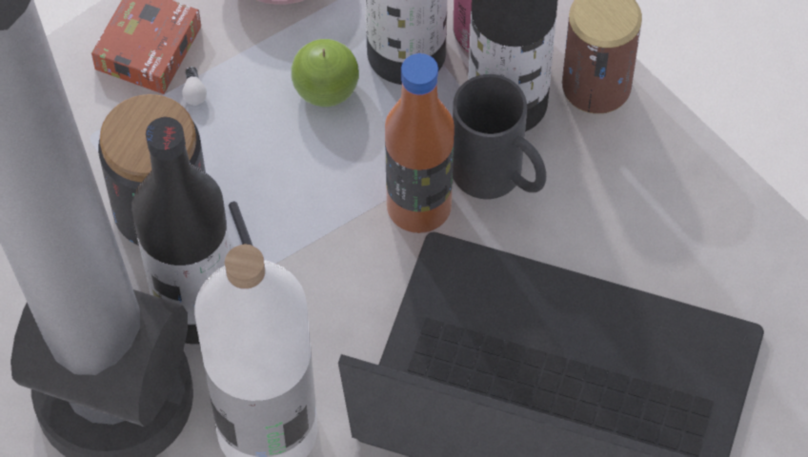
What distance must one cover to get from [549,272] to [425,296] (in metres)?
0.114

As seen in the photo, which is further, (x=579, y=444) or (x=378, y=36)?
(x=378, y=36)

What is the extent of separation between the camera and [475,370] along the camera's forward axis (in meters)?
2.018

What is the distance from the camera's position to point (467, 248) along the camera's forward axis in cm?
207.7

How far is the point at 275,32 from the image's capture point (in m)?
2.204

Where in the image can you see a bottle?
(257, 357)

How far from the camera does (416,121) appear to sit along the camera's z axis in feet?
6.401

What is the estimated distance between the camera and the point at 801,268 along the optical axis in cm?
207.9

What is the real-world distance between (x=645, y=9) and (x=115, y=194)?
1.279 metres

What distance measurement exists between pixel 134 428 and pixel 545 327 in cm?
37.3

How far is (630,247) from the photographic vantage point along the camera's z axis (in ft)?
6.858

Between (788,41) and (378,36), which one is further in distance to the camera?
(788,41)

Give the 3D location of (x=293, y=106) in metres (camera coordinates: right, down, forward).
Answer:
(-0.104, -0.115, 2.164)

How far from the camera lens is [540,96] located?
6.926 feet

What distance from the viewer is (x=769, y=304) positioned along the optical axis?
2062mm

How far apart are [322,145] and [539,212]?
21.3 cm

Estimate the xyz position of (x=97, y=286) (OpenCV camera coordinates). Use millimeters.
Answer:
(-232, 44, 1740)

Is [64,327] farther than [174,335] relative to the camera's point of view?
No
